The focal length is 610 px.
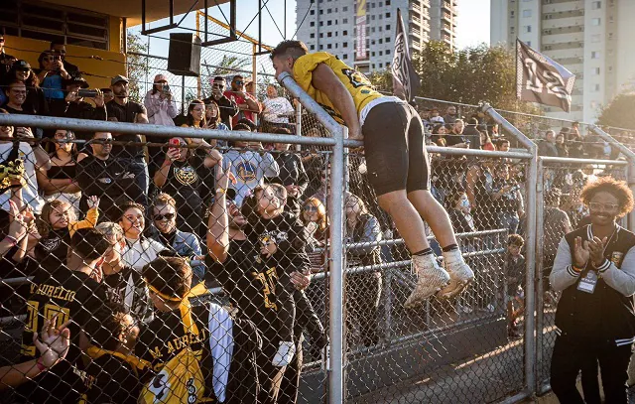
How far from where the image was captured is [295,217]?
15.6ft

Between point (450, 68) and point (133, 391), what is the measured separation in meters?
46.2

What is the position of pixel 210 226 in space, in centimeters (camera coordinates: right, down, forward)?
(-64, 15, 365)

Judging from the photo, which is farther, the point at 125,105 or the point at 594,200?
the point at 125,105

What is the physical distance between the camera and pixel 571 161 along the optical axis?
5125 millimetres

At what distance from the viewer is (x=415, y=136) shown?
365cm

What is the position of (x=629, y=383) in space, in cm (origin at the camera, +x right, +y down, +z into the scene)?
(322, 188, 629)

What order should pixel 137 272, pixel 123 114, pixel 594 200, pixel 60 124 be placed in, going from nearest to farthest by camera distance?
1. pixel 60 124
2. pixel 137 272
3. pixel 594 200
4. pixel 123 114

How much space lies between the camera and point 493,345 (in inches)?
260

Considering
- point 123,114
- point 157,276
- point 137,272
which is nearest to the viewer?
point 157,276

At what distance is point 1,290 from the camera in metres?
4.72

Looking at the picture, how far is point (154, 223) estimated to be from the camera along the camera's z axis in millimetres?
4883

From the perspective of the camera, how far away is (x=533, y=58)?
28.0 ft

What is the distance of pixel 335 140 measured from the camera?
11.0ft

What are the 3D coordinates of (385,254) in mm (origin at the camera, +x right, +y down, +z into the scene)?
(749, 579, 6703)

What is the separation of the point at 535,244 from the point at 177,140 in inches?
118

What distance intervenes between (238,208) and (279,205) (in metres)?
0.31

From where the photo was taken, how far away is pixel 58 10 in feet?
41.0

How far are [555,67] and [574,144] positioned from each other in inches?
335

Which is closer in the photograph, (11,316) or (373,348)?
(11,316)

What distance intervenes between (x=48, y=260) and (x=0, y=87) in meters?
4.67

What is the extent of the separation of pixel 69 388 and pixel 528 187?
3.64 meters

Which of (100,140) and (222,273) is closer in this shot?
(100,140)
